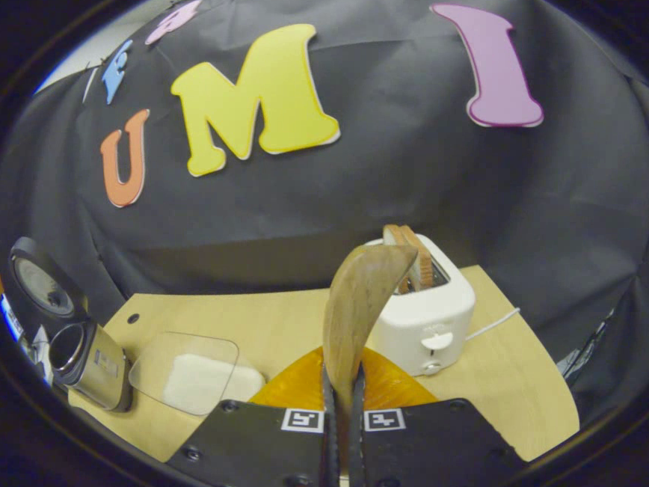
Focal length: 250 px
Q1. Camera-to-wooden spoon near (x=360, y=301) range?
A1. The image puts the wooden spoon near (x=360, y=301) at a depth of 0.09 m.

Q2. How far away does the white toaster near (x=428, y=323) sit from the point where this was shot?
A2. The z-distance from the camera to the white toaster near (x=428, y=323) is 0.23 m.

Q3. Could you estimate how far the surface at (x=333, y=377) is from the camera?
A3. The image puts the surface at (x=333, y=377) at a depth of 0.09 m.

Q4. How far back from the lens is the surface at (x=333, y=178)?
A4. The surface at (x=333, y=178) sits 0.41 m from the camera.

